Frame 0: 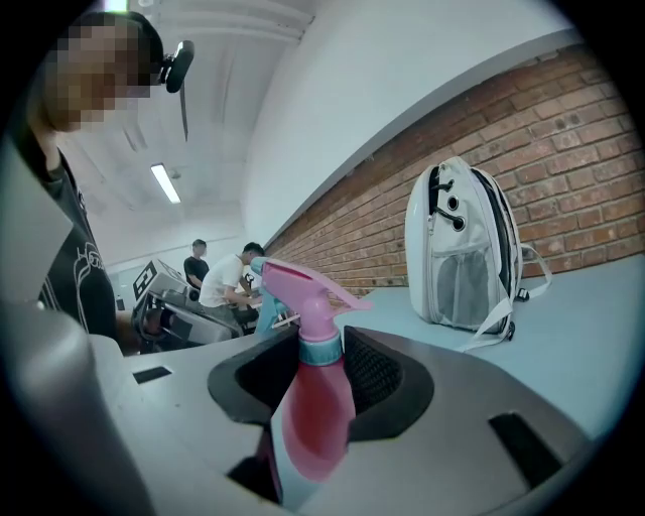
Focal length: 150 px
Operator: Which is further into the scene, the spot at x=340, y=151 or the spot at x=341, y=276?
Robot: The spot at x=341, y=276.
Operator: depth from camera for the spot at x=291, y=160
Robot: 42.8 inches.
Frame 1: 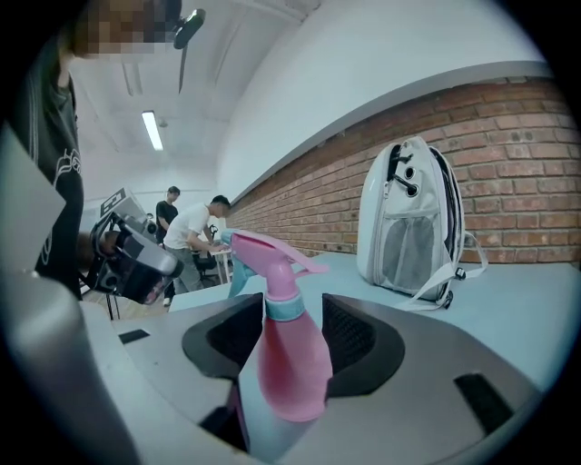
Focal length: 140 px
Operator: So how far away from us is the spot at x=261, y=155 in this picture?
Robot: 46.3 inches.
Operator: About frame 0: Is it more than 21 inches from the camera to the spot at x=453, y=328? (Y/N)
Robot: N.
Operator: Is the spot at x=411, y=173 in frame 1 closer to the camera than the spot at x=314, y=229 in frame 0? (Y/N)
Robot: Y.
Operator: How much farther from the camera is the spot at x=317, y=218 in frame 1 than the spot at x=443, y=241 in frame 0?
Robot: 25.0 inches.
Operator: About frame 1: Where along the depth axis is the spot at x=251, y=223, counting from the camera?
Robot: 75.0 inches.
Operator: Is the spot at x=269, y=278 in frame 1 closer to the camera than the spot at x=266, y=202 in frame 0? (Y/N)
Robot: Y.
